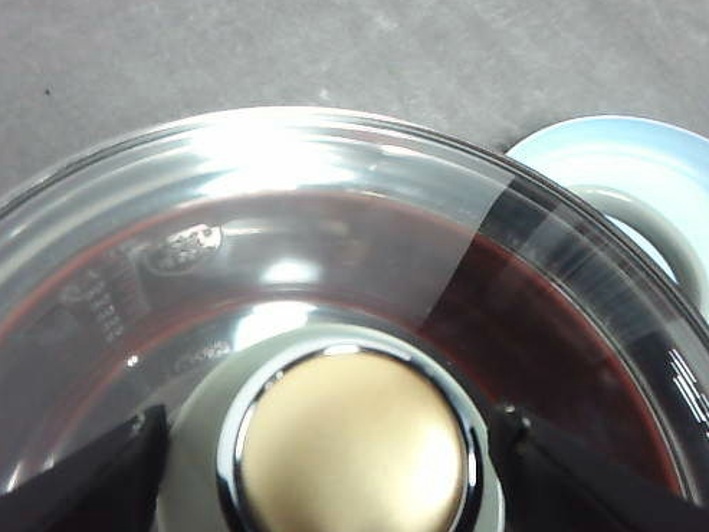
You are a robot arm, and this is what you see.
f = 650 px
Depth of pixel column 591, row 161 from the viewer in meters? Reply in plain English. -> Looks like 0.392m.
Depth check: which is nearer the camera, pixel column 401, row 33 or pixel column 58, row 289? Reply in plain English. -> Pixel column 58, row 289 is in front.
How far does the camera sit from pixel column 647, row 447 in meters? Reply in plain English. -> Depth: 0.197m.
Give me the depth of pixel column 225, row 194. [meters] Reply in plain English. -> About 0.207m from the camera.
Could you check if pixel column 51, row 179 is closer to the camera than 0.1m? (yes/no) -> no
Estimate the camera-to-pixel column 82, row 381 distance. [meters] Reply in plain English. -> The depth is 0.203m.
